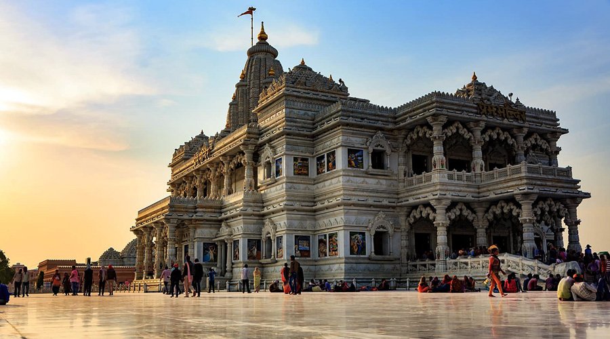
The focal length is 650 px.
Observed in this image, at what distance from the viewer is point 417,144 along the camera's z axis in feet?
128

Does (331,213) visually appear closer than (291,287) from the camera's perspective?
No

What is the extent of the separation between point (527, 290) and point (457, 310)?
14.8m

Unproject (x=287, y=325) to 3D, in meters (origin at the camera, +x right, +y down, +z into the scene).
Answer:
(-0.25, 2.18, 9.01)

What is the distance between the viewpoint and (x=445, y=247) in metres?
34.0

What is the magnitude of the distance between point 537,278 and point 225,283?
69.6ft

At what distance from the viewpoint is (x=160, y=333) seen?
7.96 metres

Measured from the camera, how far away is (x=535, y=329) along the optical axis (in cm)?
786

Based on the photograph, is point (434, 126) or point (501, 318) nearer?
point (501, 318)

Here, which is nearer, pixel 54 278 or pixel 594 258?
pixel 594 258

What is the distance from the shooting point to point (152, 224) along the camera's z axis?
158ft

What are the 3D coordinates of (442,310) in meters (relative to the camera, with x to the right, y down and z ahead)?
(2.54, 2.62, 11.96)

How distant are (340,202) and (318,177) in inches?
136

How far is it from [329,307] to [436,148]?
901 inches

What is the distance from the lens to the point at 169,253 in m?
42.9

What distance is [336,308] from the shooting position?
13336mm

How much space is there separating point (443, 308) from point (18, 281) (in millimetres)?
27289

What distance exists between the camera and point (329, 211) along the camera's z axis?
37.7m

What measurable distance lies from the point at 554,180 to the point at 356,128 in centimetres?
1120

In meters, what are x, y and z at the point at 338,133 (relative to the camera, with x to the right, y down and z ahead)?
(1.95, -2.11, 37.50)

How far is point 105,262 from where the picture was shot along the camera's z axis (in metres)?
74.1

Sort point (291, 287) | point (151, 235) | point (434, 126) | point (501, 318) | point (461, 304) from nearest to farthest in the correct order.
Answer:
point (501, 318), point (461, 304), point (291, 287), point (434, 126), point (151, 235)

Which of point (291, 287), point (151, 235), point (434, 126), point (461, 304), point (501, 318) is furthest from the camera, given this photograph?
point (151, 235)
